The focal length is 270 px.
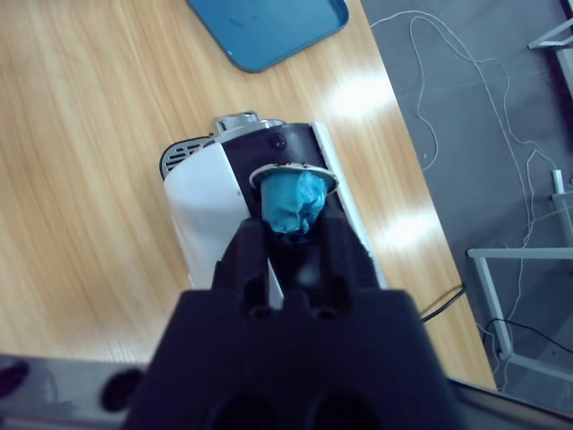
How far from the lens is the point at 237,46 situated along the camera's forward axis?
1.156 feet

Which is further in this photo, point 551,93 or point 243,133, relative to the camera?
point 551,93

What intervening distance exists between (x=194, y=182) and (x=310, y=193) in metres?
0.057

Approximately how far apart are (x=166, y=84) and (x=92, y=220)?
0.177 meters

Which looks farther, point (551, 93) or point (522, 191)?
point (551, 93)

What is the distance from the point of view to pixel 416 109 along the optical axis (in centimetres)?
157.4

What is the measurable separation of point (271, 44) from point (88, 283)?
0.376 meters

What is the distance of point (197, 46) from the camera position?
0.333 meters

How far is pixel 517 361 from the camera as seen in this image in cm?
156.4

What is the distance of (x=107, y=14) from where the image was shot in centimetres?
29.4

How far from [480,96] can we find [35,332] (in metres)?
2.494

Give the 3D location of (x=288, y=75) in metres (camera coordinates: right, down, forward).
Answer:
(-0.008, -0.220, 0.383)

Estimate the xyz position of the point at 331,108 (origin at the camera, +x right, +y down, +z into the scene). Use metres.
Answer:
(0.058, -0.183, 0.409)

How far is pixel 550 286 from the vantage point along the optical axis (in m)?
2.021

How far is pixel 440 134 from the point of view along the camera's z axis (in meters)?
1.648

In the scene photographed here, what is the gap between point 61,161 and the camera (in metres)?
0.265

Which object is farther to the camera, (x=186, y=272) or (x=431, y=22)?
(x=431, y=22)
